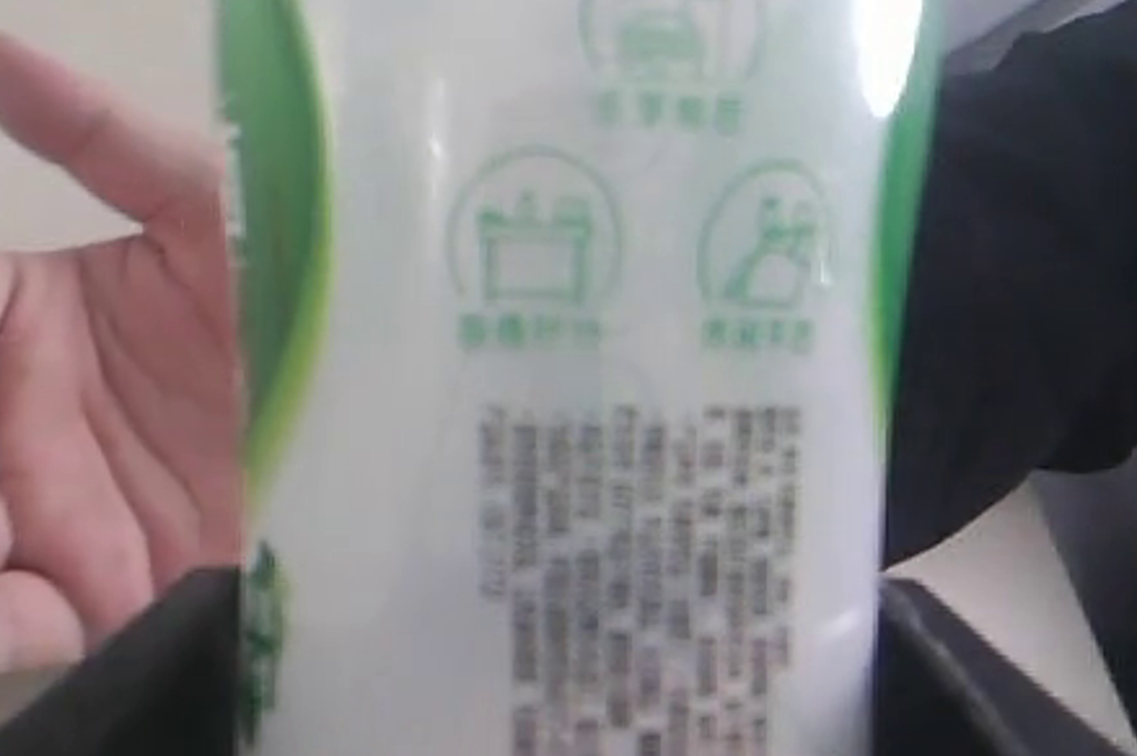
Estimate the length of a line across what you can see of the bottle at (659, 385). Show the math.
True span ≈ 4.6 cm
Endpoints: (249, 385), (887, 385)
Span in pixels = 887 - 249 = 638 px
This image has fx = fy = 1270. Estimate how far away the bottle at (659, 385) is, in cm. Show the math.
Distance = focal length × true span / span in pixels = 1270 × 4.6 / 638 = 9.2 cm
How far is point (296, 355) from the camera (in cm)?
8.8
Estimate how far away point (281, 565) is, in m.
0.089
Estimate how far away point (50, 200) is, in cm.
36.3
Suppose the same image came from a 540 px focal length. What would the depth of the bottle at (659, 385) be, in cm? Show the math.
Distance = focal length × true span / span in pixels = 540 × 4.6 / 638 = 3.9 cm
